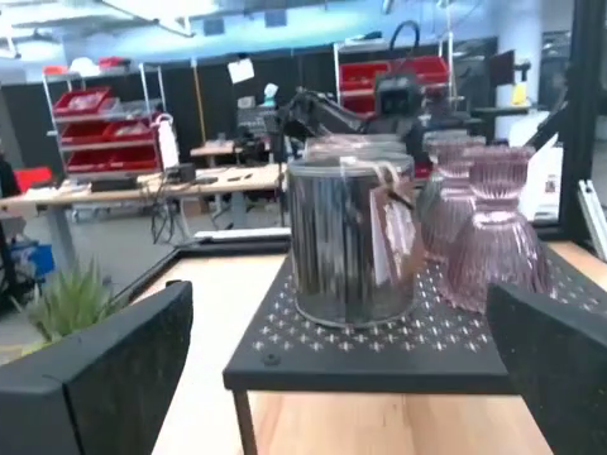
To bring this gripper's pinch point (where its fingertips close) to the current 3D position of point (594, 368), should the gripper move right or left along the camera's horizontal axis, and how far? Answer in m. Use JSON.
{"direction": "right", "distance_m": 0.041}

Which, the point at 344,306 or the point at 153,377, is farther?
the point at 344,306

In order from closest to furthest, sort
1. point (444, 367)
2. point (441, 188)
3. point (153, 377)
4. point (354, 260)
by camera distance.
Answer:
point (153, 377) → point (444, 367) → point (354, 260) → point (441, 188)

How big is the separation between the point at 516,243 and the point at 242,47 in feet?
16.82

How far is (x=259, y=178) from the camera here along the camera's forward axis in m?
2.34

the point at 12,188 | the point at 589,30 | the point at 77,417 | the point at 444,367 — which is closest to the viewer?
the point at 77,417

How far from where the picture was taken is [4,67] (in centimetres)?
444.4

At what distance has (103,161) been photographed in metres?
4.91

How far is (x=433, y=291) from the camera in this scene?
10.60 inches

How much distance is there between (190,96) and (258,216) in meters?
2.63

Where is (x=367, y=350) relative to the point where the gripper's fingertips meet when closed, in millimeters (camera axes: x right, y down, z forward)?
(21, 42, 97)

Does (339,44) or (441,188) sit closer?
(441,188)

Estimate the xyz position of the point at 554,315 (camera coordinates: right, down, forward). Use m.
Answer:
(0.051, 0.018, 0.082)

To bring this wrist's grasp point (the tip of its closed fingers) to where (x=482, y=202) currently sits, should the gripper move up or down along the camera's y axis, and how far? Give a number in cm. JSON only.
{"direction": "up", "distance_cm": 3.5}

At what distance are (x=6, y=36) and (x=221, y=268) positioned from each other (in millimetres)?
5225

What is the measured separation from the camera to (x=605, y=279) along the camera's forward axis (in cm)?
57.8

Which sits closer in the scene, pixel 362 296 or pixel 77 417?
pixel 77 417

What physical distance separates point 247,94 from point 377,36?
1.66 metres

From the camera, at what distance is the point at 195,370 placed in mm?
437

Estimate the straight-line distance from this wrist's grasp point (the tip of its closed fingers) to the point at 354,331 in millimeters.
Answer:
123

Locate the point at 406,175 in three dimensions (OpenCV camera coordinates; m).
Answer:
(0.054, -0.028, 0.215)

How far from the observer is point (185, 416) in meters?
0.37

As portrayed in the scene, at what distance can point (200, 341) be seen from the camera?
496mm

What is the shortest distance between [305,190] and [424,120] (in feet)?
1.30

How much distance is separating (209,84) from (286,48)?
1.00 meters

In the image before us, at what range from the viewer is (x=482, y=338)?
209 millimetres

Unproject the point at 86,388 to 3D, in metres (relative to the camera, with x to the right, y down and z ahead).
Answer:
(-0.033, 0.025, 0.062)
